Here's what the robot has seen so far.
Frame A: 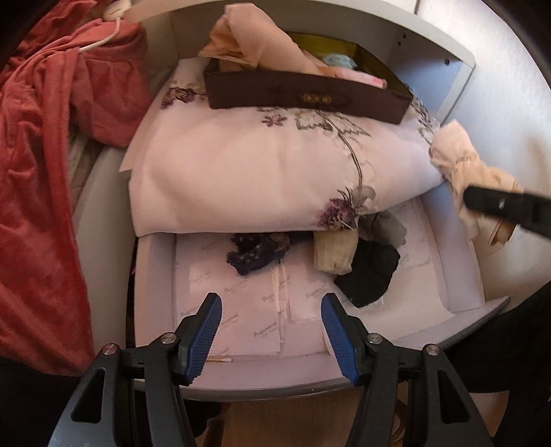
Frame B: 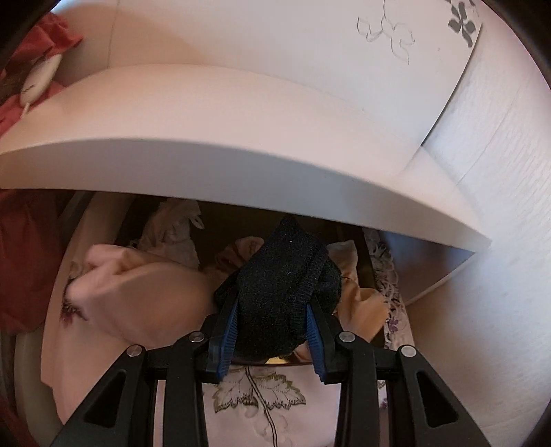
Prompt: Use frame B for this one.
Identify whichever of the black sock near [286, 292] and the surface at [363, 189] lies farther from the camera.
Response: The black sock near [286, 292].

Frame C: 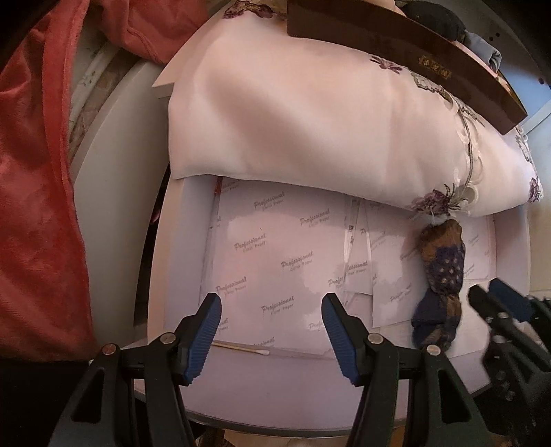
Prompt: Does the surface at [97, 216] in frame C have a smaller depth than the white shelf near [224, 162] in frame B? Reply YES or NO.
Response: NO.

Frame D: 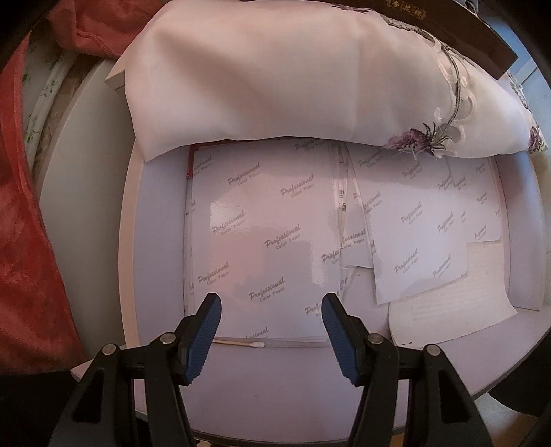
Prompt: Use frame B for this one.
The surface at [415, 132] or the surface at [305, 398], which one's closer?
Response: The surface at [305, 398].

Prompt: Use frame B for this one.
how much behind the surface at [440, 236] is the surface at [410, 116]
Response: 14.1 cm.

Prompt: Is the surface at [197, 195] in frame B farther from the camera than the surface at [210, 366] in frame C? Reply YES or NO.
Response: NO.

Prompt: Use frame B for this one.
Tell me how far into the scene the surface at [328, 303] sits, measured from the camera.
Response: 12.0 cm.

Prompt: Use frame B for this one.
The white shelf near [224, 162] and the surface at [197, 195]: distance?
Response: 1.9 cm.

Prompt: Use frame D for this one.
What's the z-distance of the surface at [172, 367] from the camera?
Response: 6.1 cm.

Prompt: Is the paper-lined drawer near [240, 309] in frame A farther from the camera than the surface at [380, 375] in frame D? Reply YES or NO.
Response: YES.

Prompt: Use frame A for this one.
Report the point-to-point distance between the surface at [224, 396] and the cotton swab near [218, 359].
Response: 11.4 cm.

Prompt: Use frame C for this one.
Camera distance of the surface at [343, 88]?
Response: 10.1 cm.

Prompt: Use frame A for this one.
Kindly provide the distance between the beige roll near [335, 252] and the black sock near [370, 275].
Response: 5.6 cm.

